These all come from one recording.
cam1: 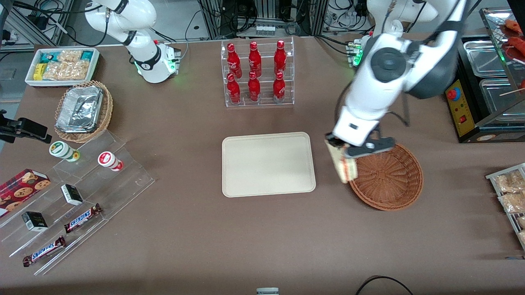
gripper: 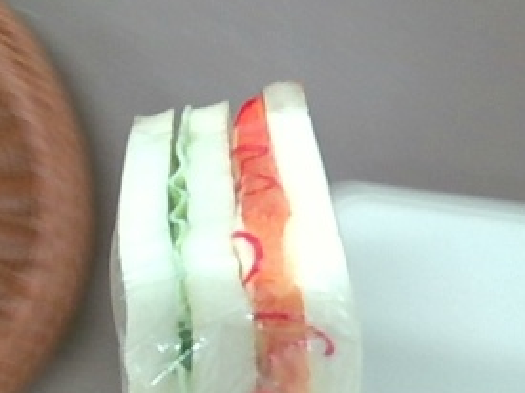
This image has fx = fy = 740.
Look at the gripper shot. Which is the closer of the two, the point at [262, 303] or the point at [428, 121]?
the point at [262, 303]

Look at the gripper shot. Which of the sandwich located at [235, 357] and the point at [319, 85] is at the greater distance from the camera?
the point at [319, 85]

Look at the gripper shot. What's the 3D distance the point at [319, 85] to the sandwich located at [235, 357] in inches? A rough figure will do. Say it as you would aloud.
thirteen inches

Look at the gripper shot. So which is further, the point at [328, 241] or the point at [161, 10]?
the point at [161, 10]

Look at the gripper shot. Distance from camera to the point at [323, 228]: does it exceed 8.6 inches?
no

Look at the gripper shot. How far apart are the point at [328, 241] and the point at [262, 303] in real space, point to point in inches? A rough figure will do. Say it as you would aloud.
one inch

